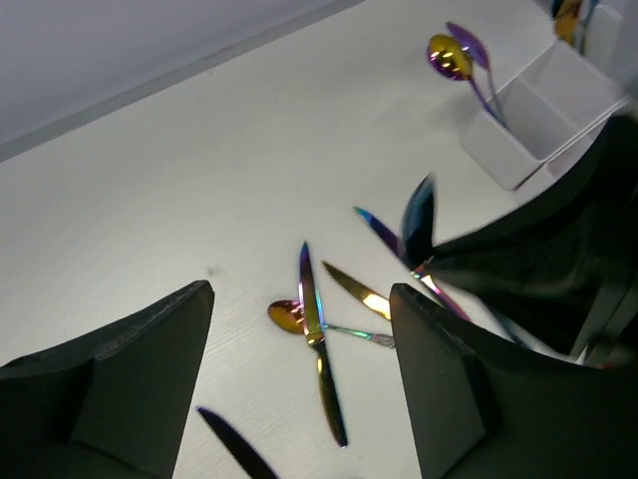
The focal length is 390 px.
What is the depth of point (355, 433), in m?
0.388
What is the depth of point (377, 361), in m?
0.411
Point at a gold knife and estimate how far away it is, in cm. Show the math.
Pixel: (309, 294)
Edge pixels: (300, 253), (336, 440)
Apparent span = sqrt((336 - 300)^2 + (440 - 253)^2) = 190 px
True span: about 19.7 cm
Depth = focal length * true span / apparent span = 390 * 19.7 / 190 = 40.4 cm
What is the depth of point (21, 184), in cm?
46.1
